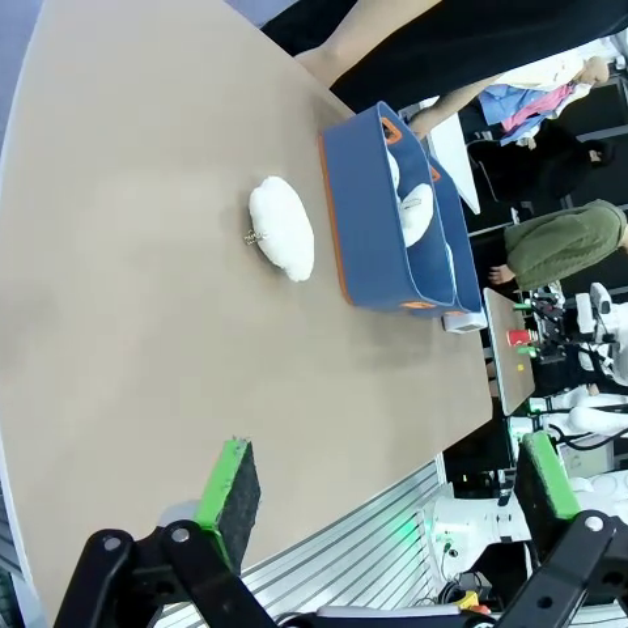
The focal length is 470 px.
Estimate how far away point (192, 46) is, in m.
0.417
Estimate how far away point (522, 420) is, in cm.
216.6
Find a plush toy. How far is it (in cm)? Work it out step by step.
Location: (283, 234)
Edge pixels: (263, 252), (304, 211)
Apparent span = sqrt((304 - 263)^2 + (252 - 211)^2) = 58 px
Actual span ≈ 5.7 cm
Depth = focal length * actual span / apparent span = 470 * 5.7 / 58 = 46.2 cm
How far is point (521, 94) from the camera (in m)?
2.196
